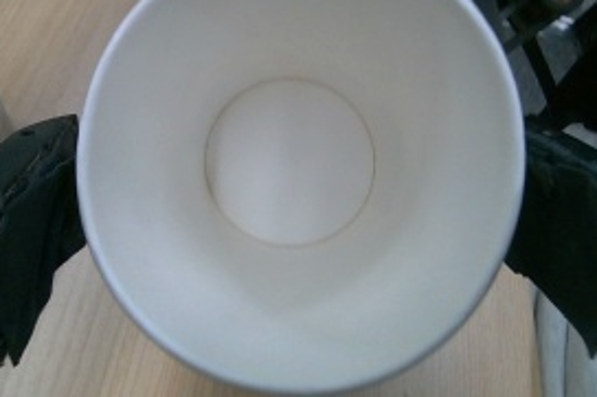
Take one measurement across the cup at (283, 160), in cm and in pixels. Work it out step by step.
Actual span ≈ 6.7 cm
Edges: (77, 160), (523, 160)
Apparent span = 523 - 77 = 446 px
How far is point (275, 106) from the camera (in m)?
0.10
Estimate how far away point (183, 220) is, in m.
0.09
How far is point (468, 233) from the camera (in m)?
0.08
